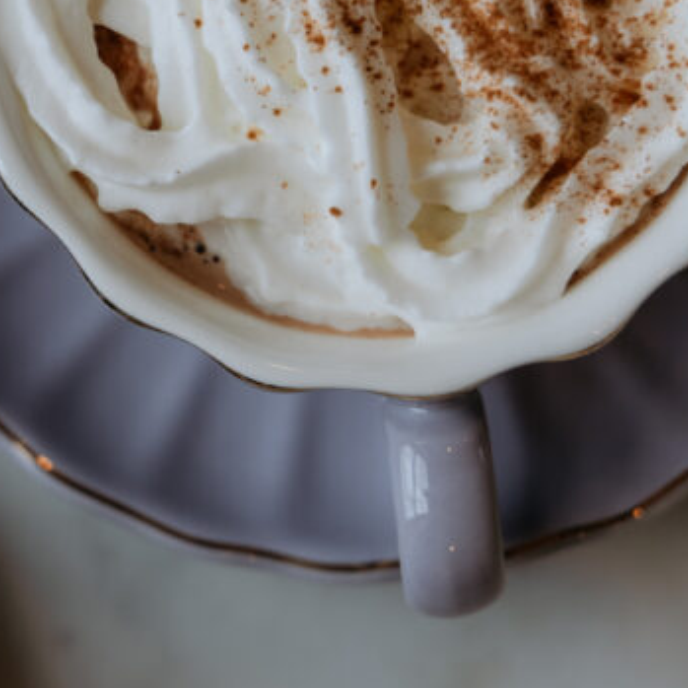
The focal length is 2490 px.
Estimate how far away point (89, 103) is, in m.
0.261
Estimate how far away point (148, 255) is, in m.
0.272
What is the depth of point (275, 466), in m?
0.298
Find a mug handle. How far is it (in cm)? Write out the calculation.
Location: (444, 503)
Edge pixels: (432, 397), (456, 612)
Size in pixels = √((456 − 432)² + (612 − 397)²) = 216 px
Physical size ≈ 2.3 cm
Depth = focal length × physical size ÷ size in pixels = 2490 × 2.3 ÷ 216 = 26.5 cm
